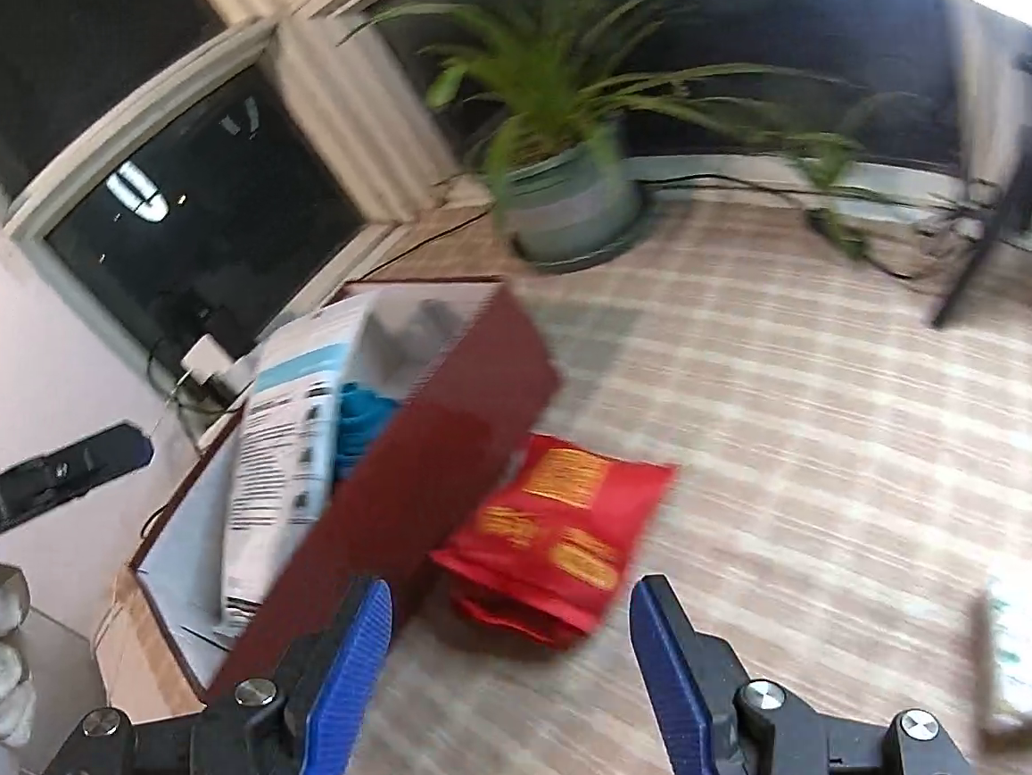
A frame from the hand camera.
What's the red soft bag's width? Reply in plain English.
Somewhere near 8.3 centimeters.
